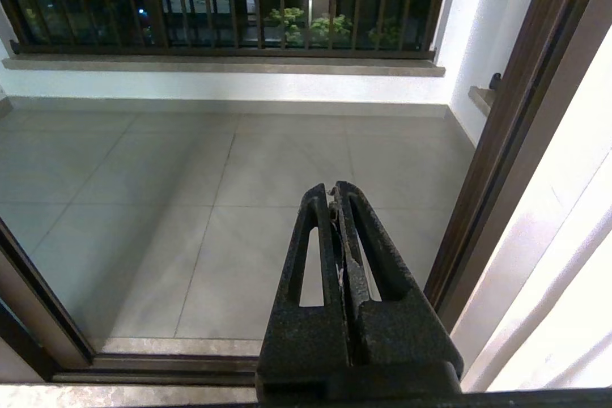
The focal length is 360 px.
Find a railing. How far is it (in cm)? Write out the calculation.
Pixel: (340, 29)
Opposite edges: (14, 29), (434, 29)
Span in the image = 434 - 14 = 420 px
Real span ≈ 230.9 cm
Depth = focal length * real span / span in the image = 360 * 230.9 / 420 = 197.9 cm
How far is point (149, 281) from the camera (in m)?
1.194
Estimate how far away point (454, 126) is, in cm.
173.7
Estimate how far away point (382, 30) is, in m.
1.958
